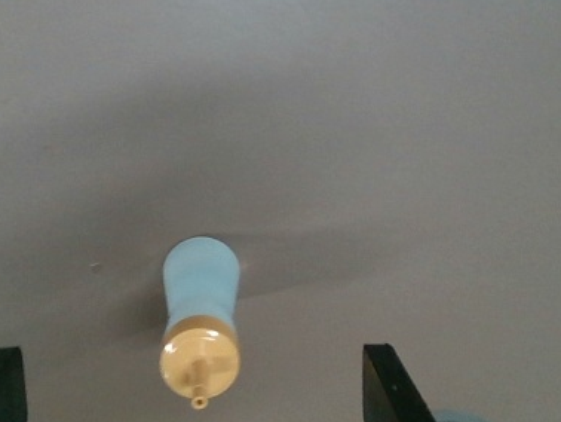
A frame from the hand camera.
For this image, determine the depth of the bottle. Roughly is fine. 39cm
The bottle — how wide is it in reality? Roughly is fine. 5cm
